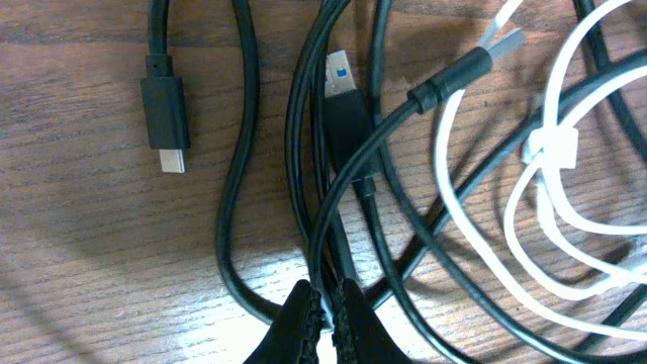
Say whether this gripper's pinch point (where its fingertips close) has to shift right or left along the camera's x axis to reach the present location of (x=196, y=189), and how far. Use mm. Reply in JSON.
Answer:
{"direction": "left", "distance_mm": 40}

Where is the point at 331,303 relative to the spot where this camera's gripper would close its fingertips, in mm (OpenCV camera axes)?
(3, 8, 18)

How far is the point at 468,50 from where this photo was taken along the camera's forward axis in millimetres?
112

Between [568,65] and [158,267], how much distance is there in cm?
16.1

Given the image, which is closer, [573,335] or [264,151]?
[264,151]

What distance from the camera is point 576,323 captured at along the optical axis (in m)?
0.14

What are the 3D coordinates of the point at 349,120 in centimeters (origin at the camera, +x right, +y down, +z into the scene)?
(0.7, -2.0, 10.5)

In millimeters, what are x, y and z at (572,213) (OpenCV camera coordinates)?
(93, 12, 123)

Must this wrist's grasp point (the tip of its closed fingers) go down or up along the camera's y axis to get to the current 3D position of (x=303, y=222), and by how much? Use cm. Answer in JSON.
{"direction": "up", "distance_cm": 2.0}

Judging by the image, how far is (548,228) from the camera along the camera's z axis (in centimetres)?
13.0

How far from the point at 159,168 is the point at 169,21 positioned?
43 mm

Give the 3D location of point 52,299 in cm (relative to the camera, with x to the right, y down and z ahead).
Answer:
(-8.5, 3.6, 10.1)

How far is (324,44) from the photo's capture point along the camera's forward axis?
0.10 metres

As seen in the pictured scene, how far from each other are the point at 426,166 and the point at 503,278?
57 mm

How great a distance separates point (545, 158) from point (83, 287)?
0.16 m

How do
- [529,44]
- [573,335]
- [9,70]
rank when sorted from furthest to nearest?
[573,335], [529,44], [9,70]

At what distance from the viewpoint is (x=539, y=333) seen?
0.14 m

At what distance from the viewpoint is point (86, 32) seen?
0.296 feet

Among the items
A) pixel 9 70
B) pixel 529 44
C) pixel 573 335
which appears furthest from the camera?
pixel 573 335

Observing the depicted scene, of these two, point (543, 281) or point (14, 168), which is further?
point (543, 281)

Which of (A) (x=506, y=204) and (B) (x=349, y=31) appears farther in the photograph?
(A) (x=506, y=204)

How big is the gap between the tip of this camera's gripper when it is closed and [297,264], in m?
0.02

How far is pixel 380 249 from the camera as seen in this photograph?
11.6cm

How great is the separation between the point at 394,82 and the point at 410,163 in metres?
0.03

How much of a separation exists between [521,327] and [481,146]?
77mm

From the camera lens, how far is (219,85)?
0.10 metres

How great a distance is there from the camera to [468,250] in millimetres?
126
